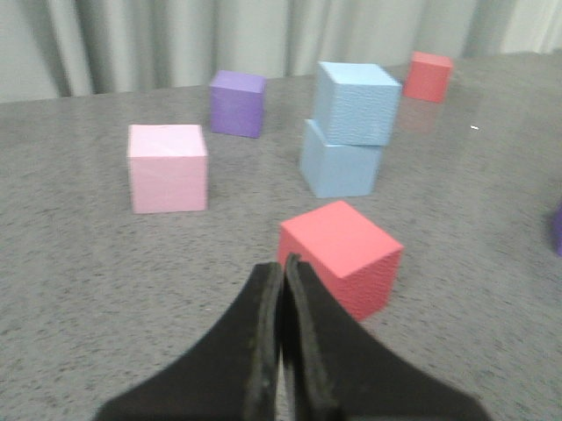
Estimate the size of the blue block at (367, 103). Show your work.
Real span ≈ 7.7 cm
Endpoints: (316, 102), (397, 105)
Span in the image = sqrt((397 - 316)^2 + (105 - 102)^2) = 81 px
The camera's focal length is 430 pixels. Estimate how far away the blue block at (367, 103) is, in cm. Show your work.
Depth = focal length * real span / span in the image = 430 * 7.7 / 81 = 40.9 cm
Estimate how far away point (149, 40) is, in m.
0.637
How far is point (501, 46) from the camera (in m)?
1.023
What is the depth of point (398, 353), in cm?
29.3
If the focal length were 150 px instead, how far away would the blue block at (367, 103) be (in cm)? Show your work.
Depth = focal length * real span / span in the image = 150 * 7.7 / 81 = 14.3 cm
